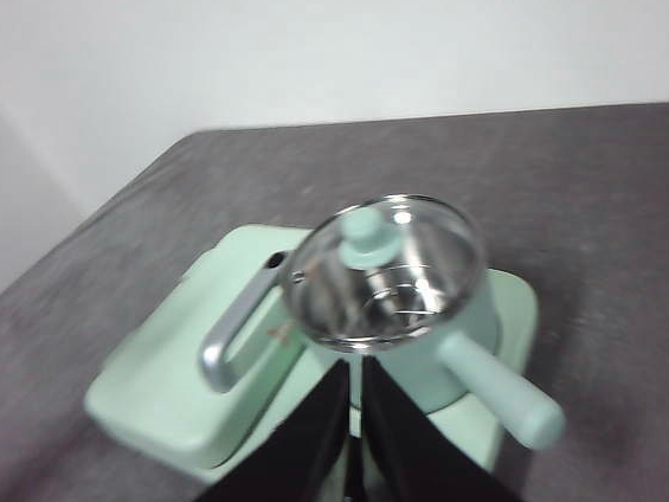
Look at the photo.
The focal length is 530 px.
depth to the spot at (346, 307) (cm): 42
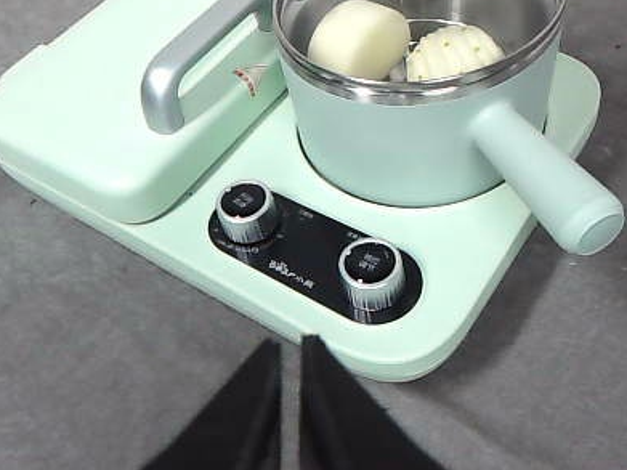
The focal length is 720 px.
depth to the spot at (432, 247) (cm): 40
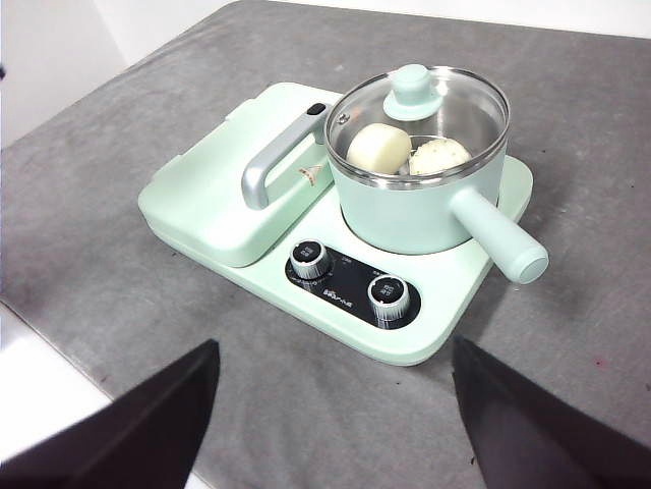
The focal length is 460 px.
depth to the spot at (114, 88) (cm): 86
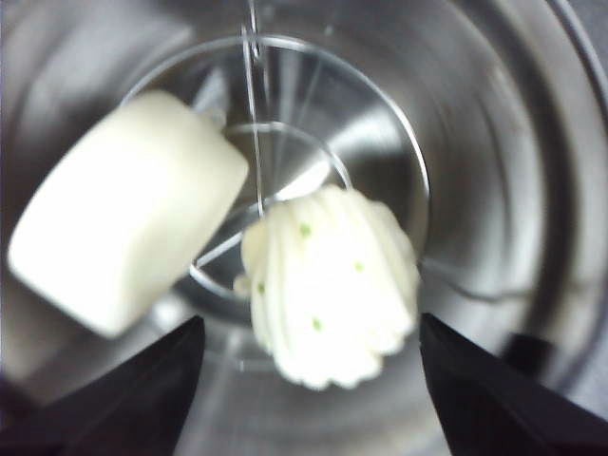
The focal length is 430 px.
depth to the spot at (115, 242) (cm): 10
